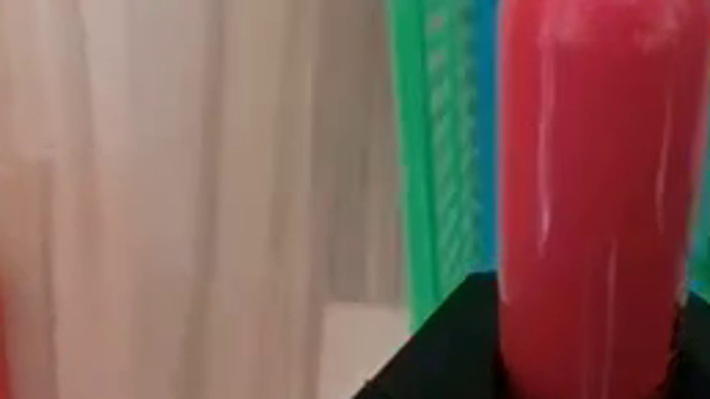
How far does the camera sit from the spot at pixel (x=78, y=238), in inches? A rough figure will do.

9

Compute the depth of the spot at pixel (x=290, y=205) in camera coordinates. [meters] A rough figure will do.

0.23

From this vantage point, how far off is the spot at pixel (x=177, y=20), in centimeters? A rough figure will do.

22

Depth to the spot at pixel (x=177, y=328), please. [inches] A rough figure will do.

10

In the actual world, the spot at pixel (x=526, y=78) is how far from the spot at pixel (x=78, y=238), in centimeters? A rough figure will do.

19

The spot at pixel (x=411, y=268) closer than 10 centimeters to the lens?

no

